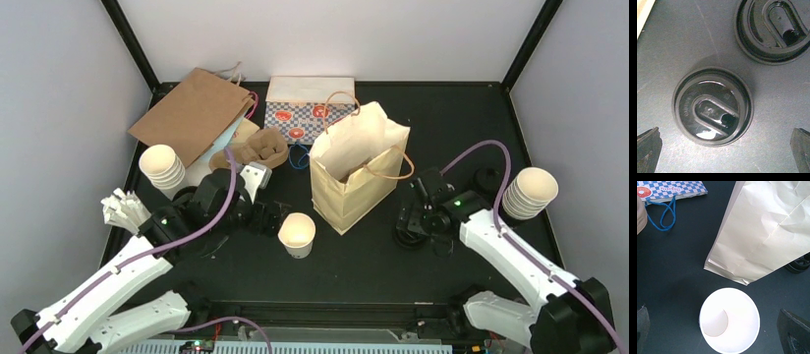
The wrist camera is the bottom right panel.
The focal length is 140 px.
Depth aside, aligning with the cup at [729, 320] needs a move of 3.2 cm right and 15.2 cm down.
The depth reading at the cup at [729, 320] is 29.3 cm.
